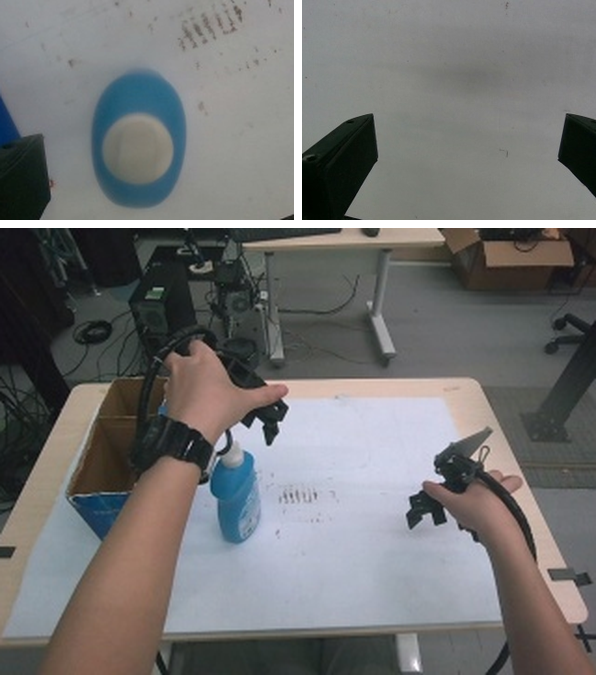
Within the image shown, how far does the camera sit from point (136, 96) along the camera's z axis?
32.0 centimetres

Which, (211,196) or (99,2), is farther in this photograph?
(211,196)

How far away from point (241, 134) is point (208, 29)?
0.119 meters

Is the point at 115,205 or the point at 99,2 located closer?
the point at 99,2

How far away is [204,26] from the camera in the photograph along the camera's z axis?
1.022 ft

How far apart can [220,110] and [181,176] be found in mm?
87

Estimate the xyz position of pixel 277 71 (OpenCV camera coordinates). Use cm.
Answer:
(14.0, -4.1, 31.8)

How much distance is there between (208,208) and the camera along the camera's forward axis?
339 millimetres

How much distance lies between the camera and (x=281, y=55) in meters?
0.316

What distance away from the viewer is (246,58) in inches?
12.45

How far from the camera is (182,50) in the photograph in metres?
0.314

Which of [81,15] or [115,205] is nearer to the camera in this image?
[81,15]

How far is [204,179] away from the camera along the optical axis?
1.095 feet

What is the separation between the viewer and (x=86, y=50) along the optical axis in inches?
12.33

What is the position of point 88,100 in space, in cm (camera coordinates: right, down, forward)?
(-6.3, -1.0, 32.0)

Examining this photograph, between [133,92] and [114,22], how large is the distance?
0.074 metres

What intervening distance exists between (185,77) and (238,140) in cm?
9.3

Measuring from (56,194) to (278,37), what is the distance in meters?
0.297

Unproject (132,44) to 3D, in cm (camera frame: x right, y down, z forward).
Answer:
(-1.5, -6.8, 31.3)

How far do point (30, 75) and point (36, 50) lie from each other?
2.8 centimetres

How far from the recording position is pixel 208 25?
31.1 centimetres
